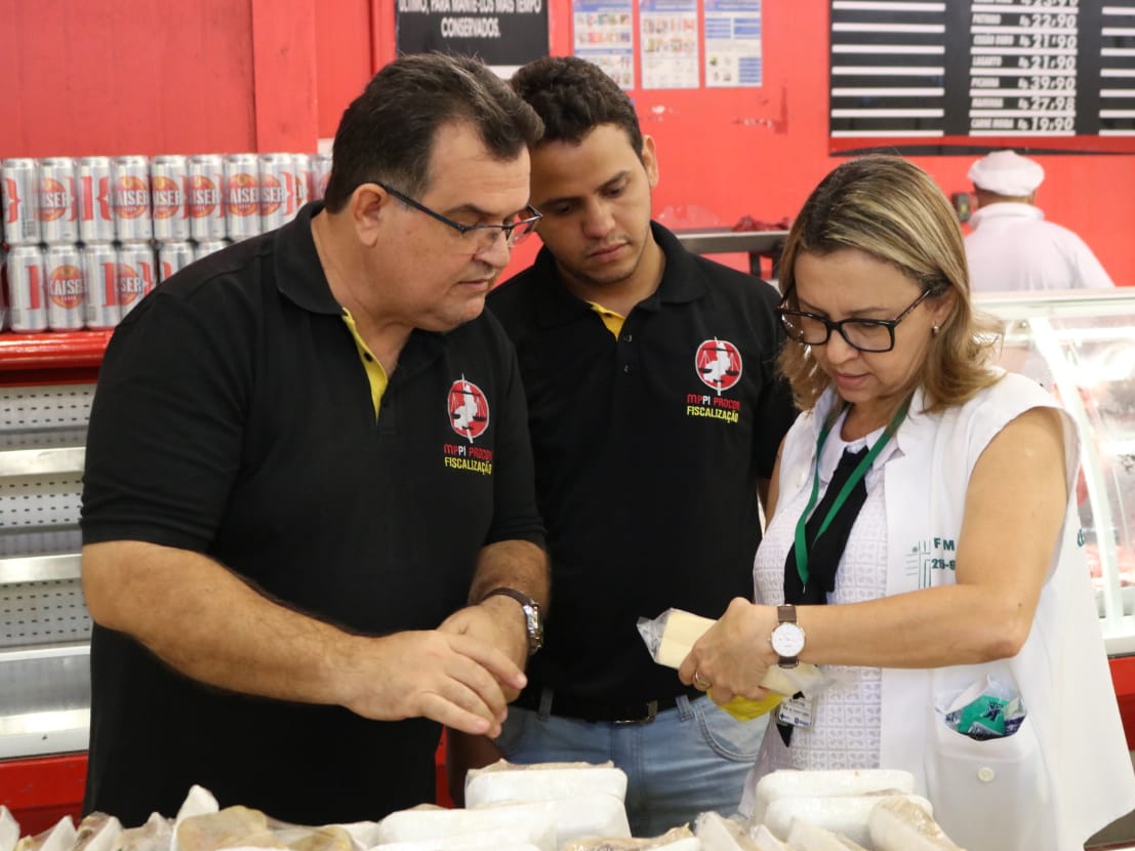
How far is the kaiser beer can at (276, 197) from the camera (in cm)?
372.1
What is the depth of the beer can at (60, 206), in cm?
351.0
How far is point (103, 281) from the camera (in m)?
3.555
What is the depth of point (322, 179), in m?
3.834
